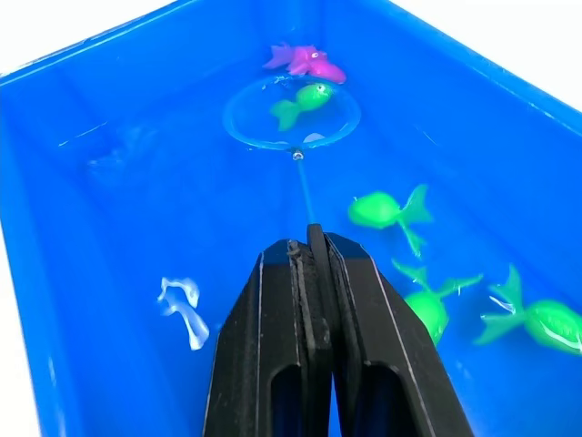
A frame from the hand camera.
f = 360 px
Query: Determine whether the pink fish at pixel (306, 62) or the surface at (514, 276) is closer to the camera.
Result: The surface at (514, 276).
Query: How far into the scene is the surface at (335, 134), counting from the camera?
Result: Looks like 7.7 inches.
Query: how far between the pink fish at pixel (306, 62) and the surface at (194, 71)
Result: I'd say 2.7 inches.
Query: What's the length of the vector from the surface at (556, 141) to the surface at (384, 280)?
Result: ~4.0 inches
